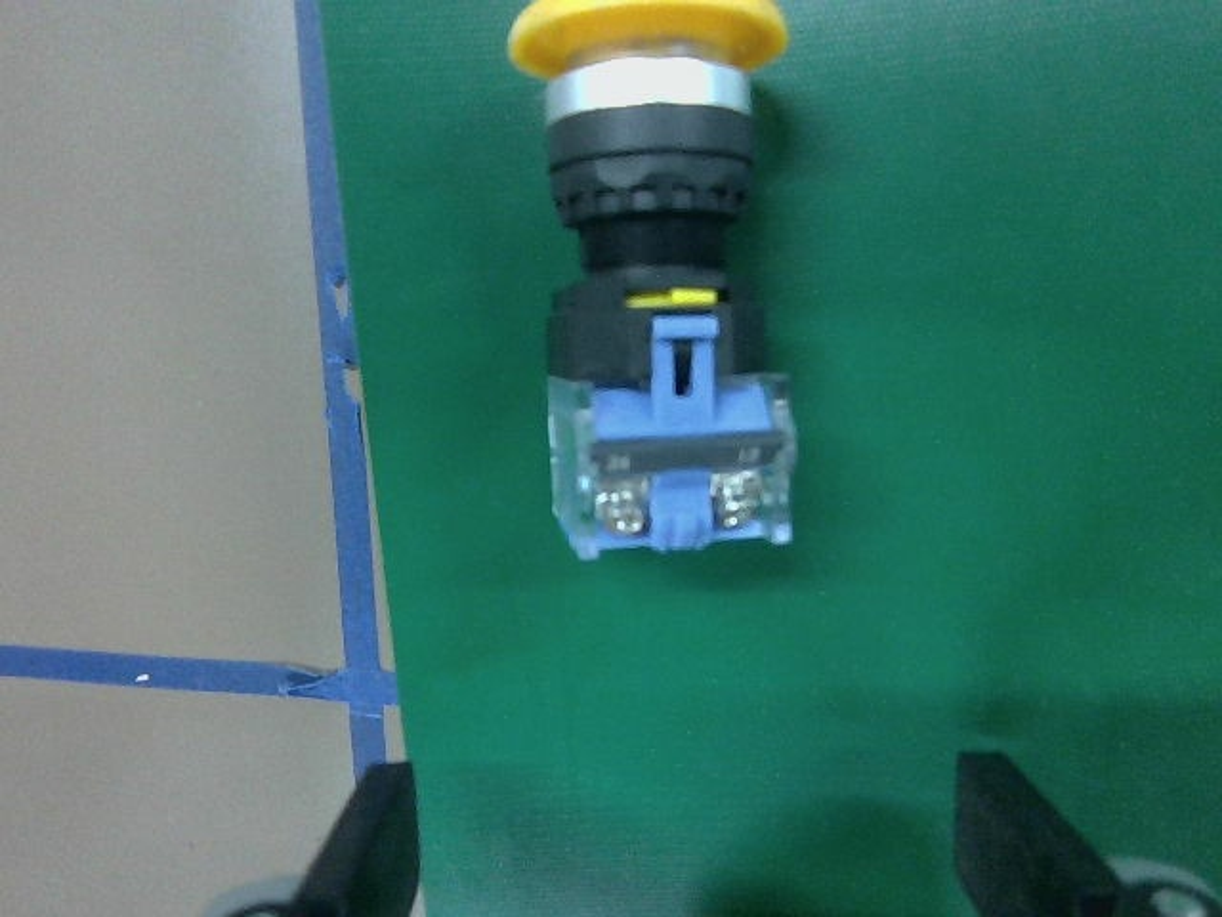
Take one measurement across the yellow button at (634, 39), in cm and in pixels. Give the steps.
Actual size ~ 4.0 cm
Endpoints: (508, 39), (787, 39)
Size in the image = 787 - 508 = 279 px
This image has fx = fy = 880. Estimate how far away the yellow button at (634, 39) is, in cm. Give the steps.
Depth = focal length * actual size / size in the image = 880 * 4.0 / 279 = 12.6 cm
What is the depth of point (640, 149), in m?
0.12
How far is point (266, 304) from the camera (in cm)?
22.9
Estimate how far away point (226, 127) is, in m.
0.22
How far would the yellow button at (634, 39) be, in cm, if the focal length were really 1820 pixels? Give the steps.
Depth = focal length * actual size / size in the image = 1820 * 4.0 / 279 = 26.1 cm
